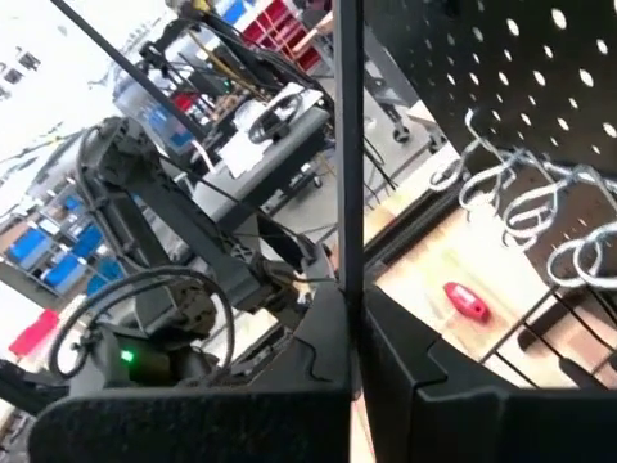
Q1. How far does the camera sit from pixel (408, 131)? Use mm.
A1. 2878 mm

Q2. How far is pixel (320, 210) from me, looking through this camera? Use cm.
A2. 307.6 cm

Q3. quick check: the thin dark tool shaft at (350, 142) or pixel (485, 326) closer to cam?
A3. The thin dark tool shaft at (350, 142)

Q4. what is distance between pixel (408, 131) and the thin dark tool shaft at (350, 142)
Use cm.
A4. 295.4 cm

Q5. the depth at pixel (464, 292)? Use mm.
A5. 468 mm

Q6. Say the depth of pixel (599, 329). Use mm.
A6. 349 mm

